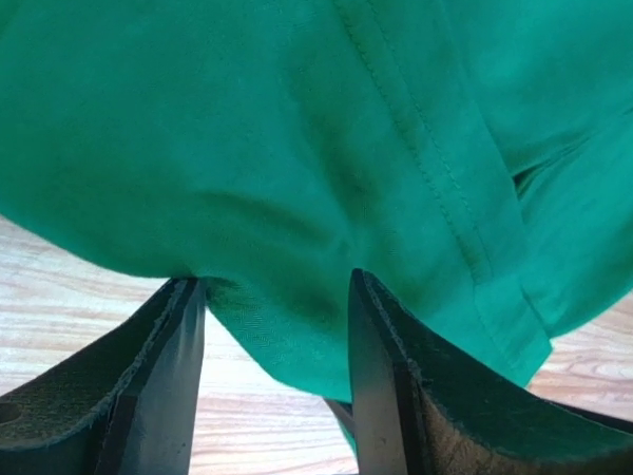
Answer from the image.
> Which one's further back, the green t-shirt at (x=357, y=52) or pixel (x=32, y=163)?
I'd go with the green t-shirt at (x=357, y=52).
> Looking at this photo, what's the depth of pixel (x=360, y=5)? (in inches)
Depth: 5.6 inches.
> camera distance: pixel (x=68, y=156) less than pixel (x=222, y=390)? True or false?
True
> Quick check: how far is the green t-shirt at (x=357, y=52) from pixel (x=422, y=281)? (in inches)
Close to 3.2 inches.
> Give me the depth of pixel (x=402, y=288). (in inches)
Looks like 8.0 inches.
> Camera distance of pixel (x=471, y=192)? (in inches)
Maybe 7.6 inches.
